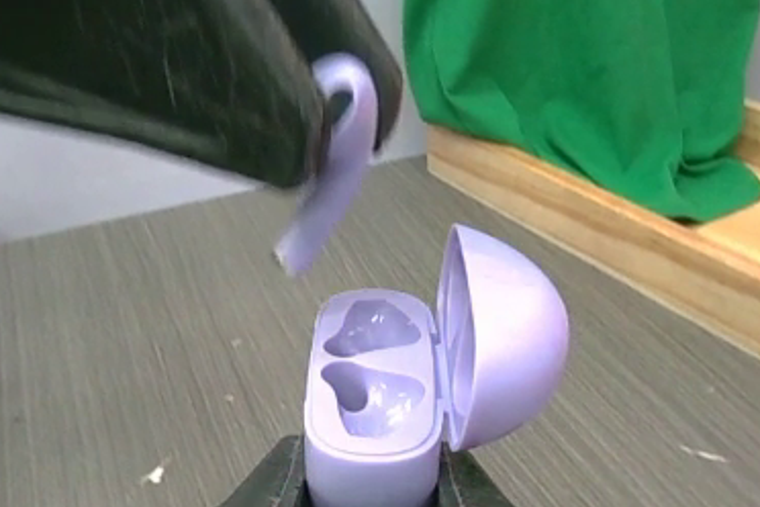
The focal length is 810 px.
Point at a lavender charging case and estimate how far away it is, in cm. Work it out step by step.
Pixel: (405, 377)
Opposite edges: (306, 483), (528, 260)
Apparent span = √((528 - 306)² + (483 - 260)²) = 315 px
Physical span ≈ 4.6 cm
Depth = focal length × physical span / apparent span = 810 × 4.6 / 315 = 11.8 cm
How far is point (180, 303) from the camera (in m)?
0.563
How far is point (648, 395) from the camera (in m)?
0.462
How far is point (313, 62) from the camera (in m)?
0.121
